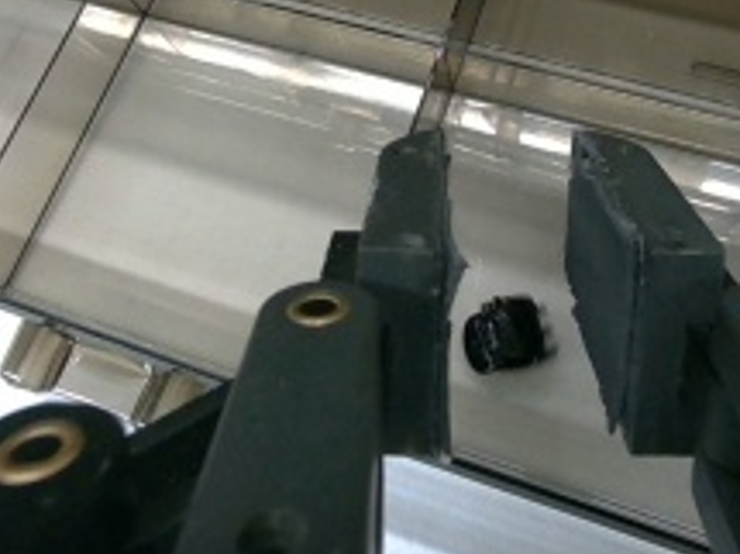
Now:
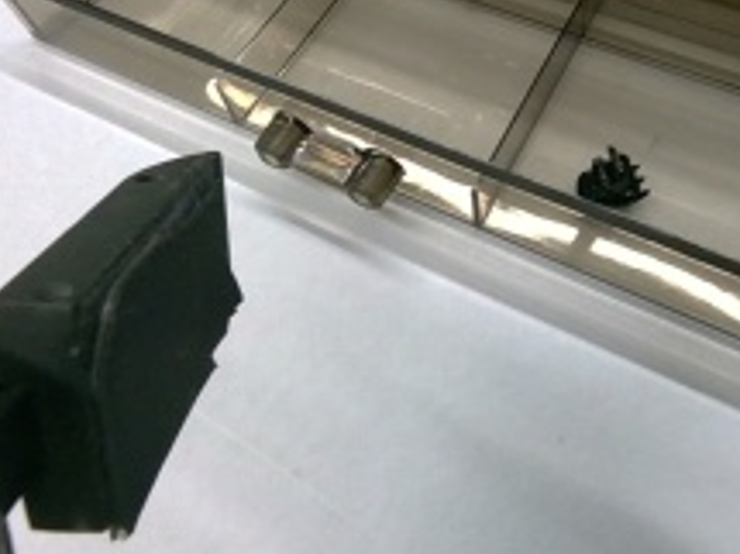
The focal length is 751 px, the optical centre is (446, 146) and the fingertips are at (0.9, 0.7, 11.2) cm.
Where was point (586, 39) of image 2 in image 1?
[459, 94]
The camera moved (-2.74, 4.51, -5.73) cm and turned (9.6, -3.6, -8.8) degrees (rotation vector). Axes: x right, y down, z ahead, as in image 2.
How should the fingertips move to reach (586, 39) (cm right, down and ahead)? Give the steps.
In image 1: (459, 94)
Lens distortion: small
With the camera's turn undone = (459, 94) rotated by (-9.6, 3.6, 8.8) degrees = (504, 226)
Shift in y = 226 - 39 = 187 px
Pixels from centre = 226 - 146 = 80 px
Depth = (focal length * move down - pixels from centre * move ahead) / shift = (751 * 4.51 - 80 * (-5.73)) / 187 = (3387.01 - (-458.4)) / 187 = 3845.41 / 187 = 20.6 cm
Right of the camera = (x - centre x) * depth / focal length = (586 - 446) * 20.6 / 751 = 3.8 cm
Down from the camera = (y - centre y) * depth / focal length = (39 - 146) * 20.6 / 751 = -2.9 cm
From the fingertips = (right, down, depth) - fingertips = (3.8, -2.9, 20.6) - (0.9, 0.7, 11.2) = (2.9, -3.6, 9.4) cm
Between the fingers? no
